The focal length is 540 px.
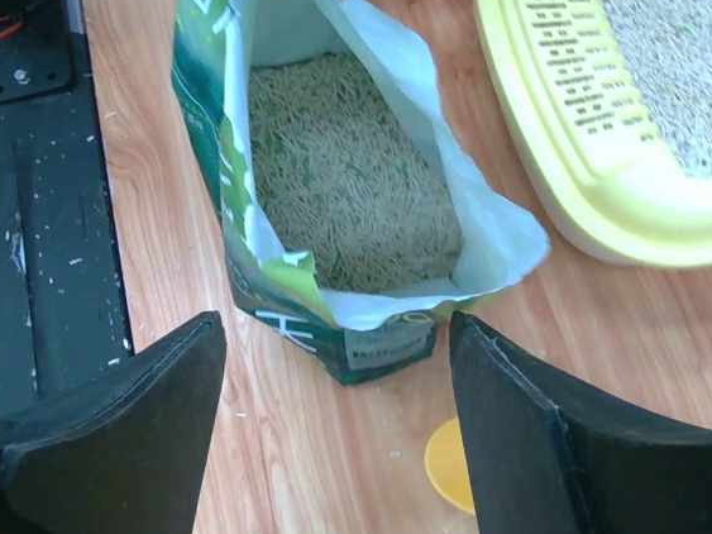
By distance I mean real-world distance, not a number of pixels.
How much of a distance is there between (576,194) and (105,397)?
26.6cm

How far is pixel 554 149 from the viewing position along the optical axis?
0.30 metres

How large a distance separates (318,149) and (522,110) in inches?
4.72

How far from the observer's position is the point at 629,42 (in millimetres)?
411

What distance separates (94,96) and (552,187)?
0.34 metres

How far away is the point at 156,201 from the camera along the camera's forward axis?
0.38 metres

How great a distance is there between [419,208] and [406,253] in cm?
2.4

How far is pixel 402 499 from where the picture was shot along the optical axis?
0.33m

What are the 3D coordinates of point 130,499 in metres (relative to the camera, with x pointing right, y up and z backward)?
(-0.036, -0.037, -0.085)

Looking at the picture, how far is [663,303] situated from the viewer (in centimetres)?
36.3

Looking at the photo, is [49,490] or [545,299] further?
[545,299]

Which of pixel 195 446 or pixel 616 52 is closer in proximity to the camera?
pixel 195 446

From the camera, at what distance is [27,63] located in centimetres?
40.8

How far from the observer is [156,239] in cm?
37.6

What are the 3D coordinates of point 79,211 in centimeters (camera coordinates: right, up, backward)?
(-19.9, 3.9, -38.0)

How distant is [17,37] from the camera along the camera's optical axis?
0.41 metres

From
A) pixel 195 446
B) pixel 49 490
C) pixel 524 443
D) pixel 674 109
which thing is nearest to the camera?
pixel 49 490

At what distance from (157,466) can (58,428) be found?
27 mm

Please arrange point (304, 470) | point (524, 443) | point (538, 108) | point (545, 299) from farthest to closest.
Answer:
point (545, 299) > point (304, 470) > point (538, 108) > point (524, 443)

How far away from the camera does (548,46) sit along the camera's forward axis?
310 mm

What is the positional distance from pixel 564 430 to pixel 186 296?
1.062ft

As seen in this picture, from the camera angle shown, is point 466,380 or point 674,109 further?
point 674,109

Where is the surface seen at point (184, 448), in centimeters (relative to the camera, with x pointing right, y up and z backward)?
(-3.6, -3.8, -11.2)
